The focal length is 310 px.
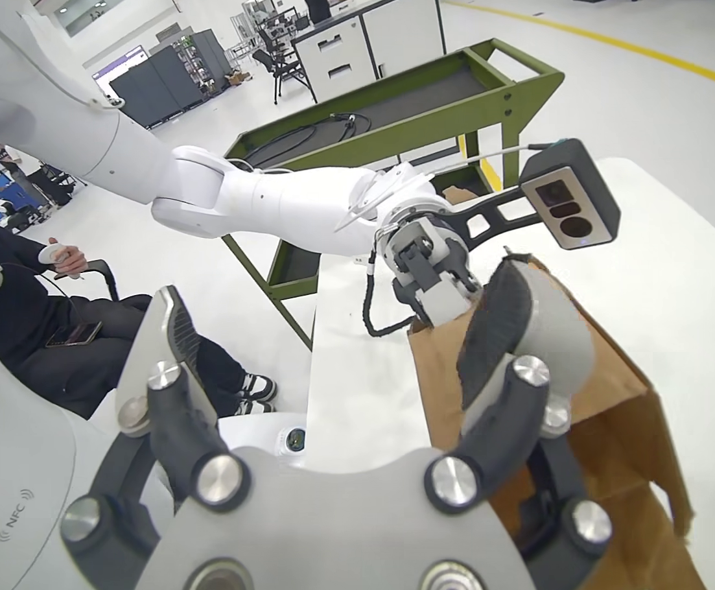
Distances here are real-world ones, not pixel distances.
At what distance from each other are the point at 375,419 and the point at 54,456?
325 millimetres

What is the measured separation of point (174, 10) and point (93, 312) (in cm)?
608.3

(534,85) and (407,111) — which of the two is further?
(407,111)

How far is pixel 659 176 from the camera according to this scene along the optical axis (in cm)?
123.5

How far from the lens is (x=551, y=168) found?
0.17 meters

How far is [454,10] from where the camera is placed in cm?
358.4

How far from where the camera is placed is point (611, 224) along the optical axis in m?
0.18

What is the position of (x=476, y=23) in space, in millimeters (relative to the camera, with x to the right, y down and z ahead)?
(1363, -3106, 3165)

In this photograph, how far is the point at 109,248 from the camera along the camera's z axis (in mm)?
2385

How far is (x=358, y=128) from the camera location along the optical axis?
2.161ft

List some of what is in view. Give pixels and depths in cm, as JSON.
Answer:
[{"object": "carton", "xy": [601, 391], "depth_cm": 10.2}]

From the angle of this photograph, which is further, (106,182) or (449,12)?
(449,12)

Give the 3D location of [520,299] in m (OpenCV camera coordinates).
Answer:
(0.045, 0.001, 0.085)

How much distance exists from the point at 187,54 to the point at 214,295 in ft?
12.70

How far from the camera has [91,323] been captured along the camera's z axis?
851 millimetres

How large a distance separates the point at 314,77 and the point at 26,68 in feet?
4.67

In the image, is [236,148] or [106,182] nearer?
[106,182]

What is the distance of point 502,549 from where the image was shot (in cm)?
5.3
